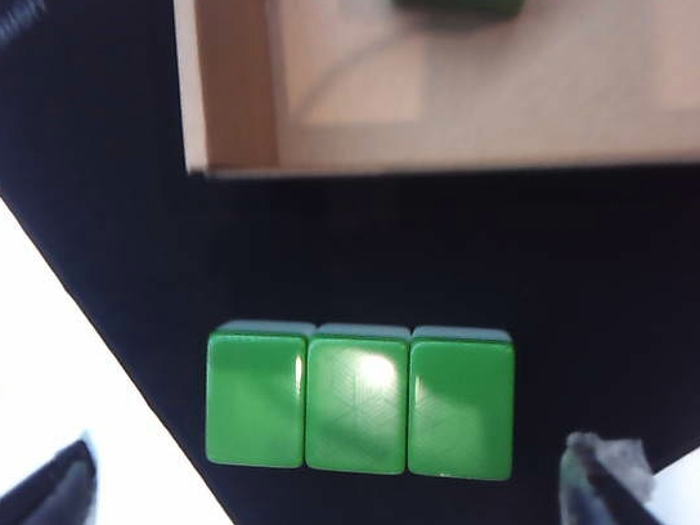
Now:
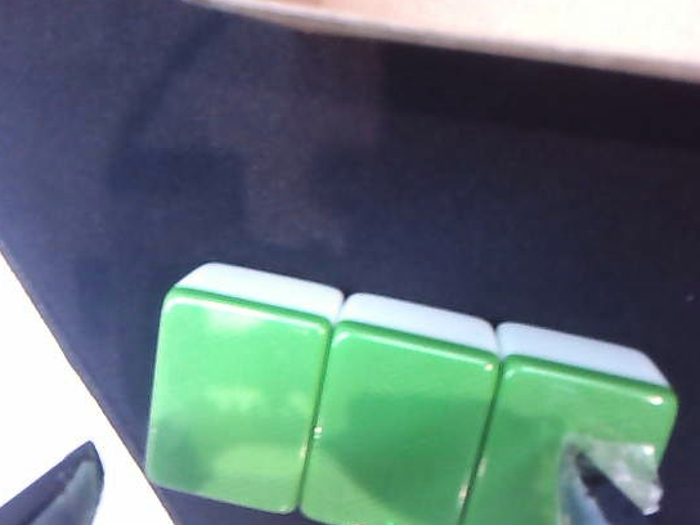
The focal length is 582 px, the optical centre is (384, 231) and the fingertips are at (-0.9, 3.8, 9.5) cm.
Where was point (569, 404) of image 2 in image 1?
[451, 360]
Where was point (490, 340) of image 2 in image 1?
[404, 334]
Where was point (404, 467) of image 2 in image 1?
[364, 420]
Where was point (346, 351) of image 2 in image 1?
[317, 352]
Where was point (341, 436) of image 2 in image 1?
[322, 407]
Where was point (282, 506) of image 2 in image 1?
[295, 462]
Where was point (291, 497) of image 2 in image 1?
[299, 455]
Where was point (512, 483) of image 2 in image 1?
[430, 418]
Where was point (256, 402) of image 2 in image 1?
[268, 393]
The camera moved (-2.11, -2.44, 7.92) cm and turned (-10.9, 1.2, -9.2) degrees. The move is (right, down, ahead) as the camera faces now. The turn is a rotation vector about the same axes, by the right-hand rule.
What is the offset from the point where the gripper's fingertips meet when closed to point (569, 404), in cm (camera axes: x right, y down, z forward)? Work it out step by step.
Same point in image 1: (451, 360)
Lens distortion: small
Without the rotation = (451, 360) rotated by (10.9, -1.2, 9.2) degrees = (425, 255)
Parallax in y = 255 - 404 = -149 px
Pixels from centre = 255 - 231 = 24 px
Depth = (focal length * move down - pixels from centre * move ahead) / parallax = (582 * (-2.44) - 24 * 7.92) / (-149) = (-1420.08 - 190.08) / (-149) = -1610.16 / (-149) = 10.8 cm
Right of the camera = (x - centre x) * depth / focal length = (569 - 384) * 10.8 / 582 = 3.4 cm
Down from the camera = (y - centre y) * depth / focal length = (404 - 231) * 10.8 / 582 = 3.2 cm
From the fingertips = (right, down, depth) - fingertips = (3.4, 3.2, 10.8) - (-0.9, 3.8, 9.5) = (4.3, -0.6, 1.3) cm
Between the fingers? maybe
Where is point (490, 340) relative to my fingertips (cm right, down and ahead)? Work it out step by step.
Same point in image 1: (404, 334)
Lens distortion: small
Without the rotation = (404, 334) rotated by (10.9, -1.2, 9.2) degrees = (384, 224)
Parallax in y = 224 - 340 = -116 px
Pixels from centre = 224 - 231 = -7 px
Depth = (focal length * move down - pixels from centre * move ahead) / parallax = (582 * (-2.44) - (-7) * 7.92) / (-116) = (-1420.08 - (-55.44)) / (-116) = -1364.64 / (-116) = 11.8 cm
Right of the camera = (x - centre x) * depth / focal length = (490 - 384) * 11.8 / 582 = 2.1 cm
Down from the camera = (y - centre y) * depth / focal length = (340 - 231) * 11.8 / 582 = 2.2 cm
From the fingertips = (right, down, depth) - fingertips = (2.1, 2.2, 11.8) - (-0.9, 3.8, 9.5) = (3.0, -1.6, 2.3) cm
Between the fingers? no
